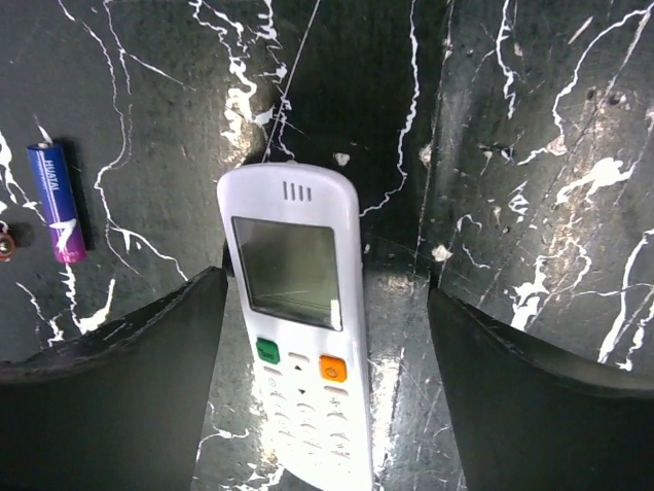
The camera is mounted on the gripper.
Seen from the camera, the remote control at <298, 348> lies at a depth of 13.7 centimeters.
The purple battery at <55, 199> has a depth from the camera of 14.0 centimeters.
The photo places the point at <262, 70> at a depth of 12.3 centimeters.
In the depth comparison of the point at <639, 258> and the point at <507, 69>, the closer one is the point at <507, 69>.
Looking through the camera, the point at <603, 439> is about 6.2 centimeters away.
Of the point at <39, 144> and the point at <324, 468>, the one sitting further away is the point at <324, 468>.
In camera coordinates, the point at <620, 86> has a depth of 11.4 centimeters.
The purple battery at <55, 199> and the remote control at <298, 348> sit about 9.9 centimeters from each other.
